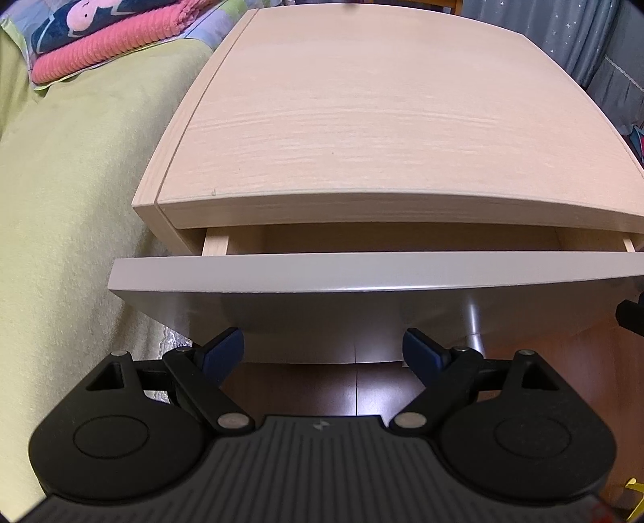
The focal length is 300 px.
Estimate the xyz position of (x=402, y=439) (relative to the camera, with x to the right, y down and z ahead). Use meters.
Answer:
(0.017, 0.037, 0.056)

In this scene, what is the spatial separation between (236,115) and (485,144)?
0.139 metres

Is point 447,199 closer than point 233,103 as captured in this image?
Yes

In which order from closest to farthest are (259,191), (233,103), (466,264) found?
(466,264)
(259,191)
(233,103)

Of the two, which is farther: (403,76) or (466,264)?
(403,76)

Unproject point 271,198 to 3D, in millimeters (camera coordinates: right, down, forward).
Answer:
(-23, -30, 127)

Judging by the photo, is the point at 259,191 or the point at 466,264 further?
the point at 259,191

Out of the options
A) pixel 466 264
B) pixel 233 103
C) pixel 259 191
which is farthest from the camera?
pixel 233 103

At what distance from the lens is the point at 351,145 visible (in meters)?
0.137

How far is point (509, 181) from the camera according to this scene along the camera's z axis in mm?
125

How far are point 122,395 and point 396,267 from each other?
0.314ft

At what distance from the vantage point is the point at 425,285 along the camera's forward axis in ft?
0.332

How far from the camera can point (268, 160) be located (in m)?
0.135

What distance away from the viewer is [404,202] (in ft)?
0.419

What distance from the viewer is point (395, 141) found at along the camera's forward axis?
0.137 metres

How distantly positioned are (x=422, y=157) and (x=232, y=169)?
9.0 centimetres

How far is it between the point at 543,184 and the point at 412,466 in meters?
0.150

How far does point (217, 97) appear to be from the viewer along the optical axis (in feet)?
0.546

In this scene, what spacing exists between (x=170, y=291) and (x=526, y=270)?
0.140 meters

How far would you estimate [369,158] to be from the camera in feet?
0.435

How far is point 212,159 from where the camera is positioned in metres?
0.138

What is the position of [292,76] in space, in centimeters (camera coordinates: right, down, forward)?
(-2.2, -12.6, 17.1)

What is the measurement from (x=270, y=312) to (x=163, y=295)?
45 mm
